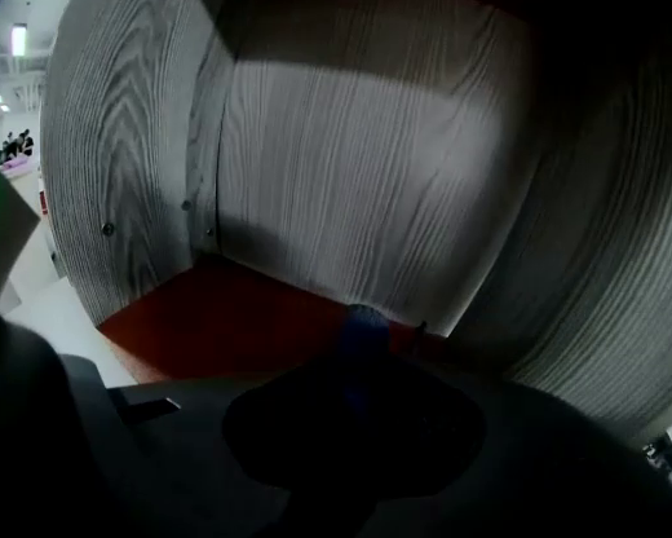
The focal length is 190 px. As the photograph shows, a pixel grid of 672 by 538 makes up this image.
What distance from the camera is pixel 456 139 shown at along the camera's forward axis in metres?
0.09

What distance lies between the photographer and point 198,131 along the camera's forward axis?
0.373 ft

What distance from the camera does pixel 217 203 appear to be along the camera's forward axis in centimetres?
16.5

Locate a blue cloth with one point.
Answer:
(361, 322)

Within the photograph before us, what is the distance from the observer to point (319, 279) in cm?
16.9

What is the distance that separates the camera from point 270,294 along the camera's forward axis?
0.549 ft

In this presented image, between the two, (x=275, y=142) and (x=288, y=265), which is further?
(x=288, y=265)

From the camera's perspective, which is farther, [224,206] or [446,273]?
[224,206]

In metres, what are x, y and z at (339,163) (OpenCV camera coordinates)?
(0.001, -0.069, 0.118)

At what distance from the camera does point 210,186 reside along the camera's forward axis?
15.0 cm

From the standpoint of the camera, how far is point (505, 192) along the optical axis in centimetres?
9.0

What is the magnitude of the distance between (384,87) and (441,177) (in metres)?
0.07

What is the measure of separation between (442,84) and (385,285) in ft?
0.47

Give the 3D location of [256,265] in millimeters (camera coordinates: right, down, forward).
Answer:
(-77, -2, 186)

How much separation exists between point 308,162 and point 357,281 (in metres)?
0.10

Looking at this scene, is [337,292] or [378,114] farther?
[337,292]

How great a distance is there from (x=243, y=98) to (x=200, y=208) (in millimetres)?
97

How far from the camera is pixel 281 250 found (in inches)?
6.58
